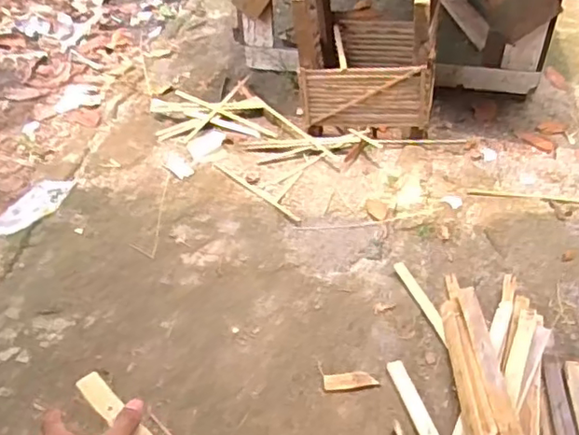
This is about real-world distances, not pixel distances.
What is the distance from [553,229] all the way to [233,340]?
2.685 feet

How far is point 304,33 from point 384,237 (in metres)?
0.62

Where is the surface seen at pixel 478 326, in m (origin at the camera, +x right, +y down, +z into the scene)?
(0.362, 0.207, 1.100)

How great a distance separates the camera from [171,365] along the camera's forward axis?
1138 millimetres

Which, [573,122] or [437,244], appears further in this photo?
[573,122]

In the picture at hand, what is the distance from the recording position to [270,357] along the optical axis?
3.679 ft

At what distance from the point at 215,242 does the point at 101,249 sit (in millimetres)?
265

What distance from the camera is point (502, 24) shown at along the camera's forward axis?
1.81 metres

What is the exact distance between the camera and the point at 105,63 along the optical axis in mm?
2179

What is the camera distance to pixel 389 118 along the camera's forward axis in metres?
1.71

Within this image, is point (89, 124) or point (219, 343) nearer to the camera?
point (219, 343)

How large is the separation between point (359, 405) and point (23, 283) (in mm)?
791

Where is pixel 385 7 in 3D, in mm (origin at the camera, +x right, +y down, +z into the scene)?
(415, -895, 2613)

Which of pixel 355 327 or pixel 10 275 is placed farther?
pixel 10 275

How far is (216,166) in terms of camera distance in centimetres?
165.0

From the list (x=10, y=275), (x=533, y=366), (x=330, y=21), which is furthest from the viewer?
(x=330, y=21)

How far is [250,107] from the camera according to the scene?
1.88m

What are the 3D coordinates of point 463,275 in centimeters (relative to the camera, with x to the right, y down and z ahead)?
(38.7, 12.9, 128.8)

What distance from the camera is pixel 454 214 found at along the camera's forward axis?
145.4cm

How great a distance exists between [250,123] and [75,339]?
2.890ft

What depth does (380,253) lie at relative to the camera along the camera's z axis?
53.17 inches

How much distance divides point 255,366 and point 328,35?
45.14 inches

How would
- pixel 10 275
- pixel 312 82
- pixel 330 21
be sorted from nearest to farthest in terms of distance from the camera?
pixel 10 275 → pixel 312 82 → pixel 330 21
